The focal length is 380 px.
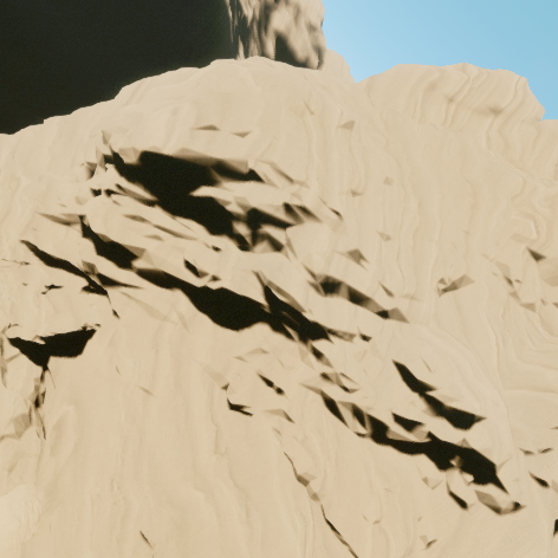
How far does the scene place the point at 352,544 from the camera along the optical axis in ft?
47.6

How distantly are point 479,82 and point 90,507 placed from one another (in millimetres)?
31733

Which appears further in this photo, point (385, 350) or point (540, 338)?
point (540, 338)

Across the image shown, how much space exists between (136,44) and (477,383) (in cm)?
5479

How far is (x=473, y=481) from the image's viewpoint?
15.6m

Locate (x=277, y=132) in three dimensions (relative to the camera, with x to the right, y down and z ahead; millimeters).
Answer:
(-129, -6194, 16618)

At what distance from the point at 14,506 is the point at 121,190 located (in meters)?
13.6

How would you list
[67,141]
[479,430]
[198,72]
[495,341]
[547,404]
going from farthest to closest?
[67,141], [198,72], [495,341], [547,404], [479,430]

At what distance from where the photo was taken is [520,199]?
22533mm

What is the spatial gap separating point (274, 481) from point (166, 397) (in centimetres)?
590

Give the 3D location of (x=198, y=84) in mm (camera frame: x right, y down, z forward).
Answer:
(-4067, -9563, 19158)

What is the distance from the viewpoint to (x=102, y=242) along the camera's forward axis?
1833 centimetres

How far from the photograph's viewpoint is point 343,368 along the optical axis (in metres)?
16.5

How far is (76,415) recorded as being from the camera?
1467 cm

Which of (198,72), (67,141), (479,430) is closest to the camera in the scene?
(479,430)

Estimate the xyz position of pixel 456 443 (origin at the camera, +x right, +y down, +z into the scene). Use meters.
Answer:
(7.19, 6.74, 15.39)

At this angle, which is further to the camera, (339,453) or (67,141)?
(67,141)

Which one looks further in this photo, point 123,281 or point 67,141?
point 67,141

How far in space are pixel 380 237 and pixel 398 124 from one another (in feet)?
29.6

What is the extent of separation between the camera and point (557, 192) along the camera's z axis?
22.2 meters

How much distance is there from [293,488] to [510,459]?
28.9ft

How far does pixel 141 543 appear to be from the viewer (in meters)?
12.5

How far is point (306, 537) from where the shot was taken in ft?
46.0
